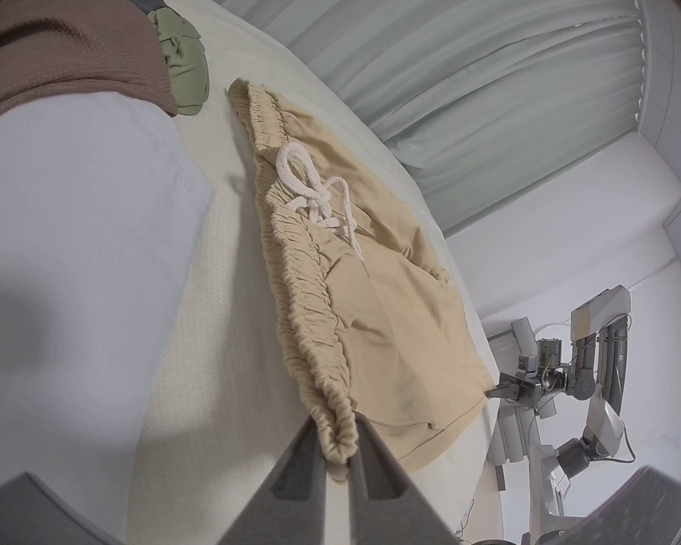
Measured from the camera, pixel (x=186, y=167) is 9.5 cm away.
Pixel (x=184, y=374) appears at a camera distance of 6.9 cm.
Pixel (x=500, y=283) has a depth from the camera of 180.6 cm.
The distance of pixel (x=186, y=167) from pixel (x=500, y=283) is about 230.7 cm.
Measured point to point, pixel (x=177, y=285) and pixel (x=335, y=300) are 7.5 cm apart.
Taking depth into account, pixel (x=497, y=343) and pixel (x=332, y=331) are 265.2 cm apart.
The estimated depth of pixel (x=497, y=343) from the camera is 203.4 cm.
